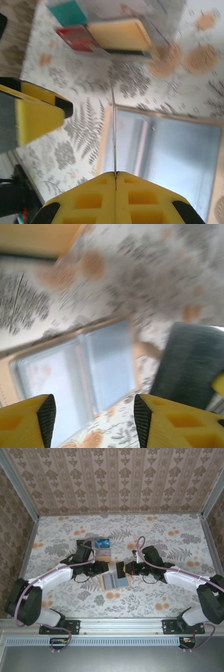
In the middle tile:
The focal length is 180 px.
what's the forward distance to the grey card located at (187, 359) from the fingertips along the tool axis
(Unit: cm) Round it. Moving straight along its axis, the tool tip reaches the level of the grey card located at (187, 359) after 4 cm.
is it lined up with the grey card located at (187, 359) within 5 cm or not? Nope
